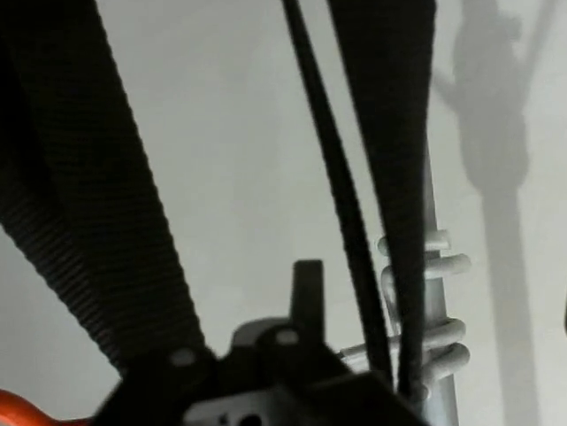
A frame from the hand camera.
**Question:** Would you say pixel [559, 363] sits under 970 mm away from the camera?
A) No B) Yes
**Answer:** B

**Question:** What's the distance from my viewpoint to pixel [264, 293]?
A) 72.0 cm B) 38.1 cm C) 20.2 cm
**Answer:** A

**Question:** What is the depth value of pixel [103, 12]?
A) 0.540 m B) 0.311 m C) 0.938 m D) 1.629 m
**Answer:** C

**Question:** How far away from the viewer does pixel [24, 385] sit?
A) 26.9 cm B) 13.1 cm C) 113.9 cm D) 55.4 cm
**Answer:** C

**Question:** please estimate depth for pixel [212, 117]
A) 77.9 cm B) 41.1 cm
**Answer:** A

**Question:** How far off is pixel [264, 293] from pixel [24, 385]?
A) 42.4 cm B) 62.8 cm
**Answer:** B

